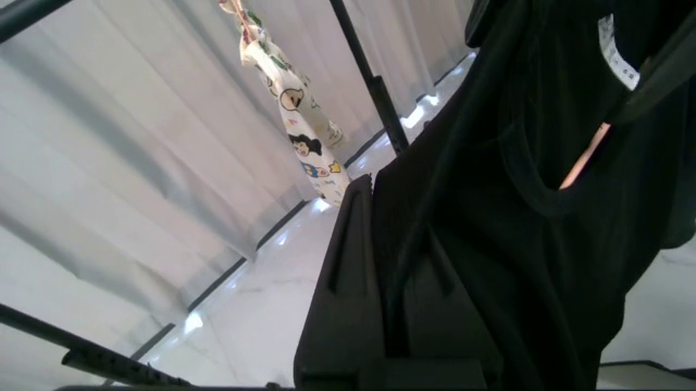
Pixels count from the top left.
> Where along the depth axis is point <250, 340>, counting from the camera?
Approximately 136.6 cm.
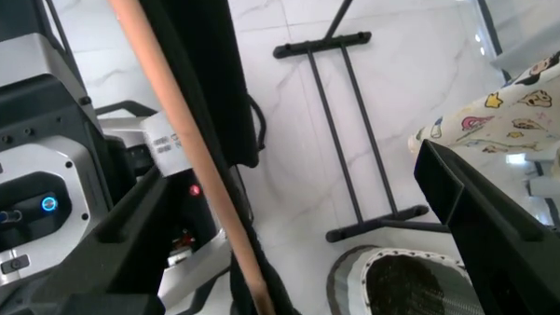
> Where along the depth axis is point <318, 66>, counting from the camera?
Approximately 119.9 cm.
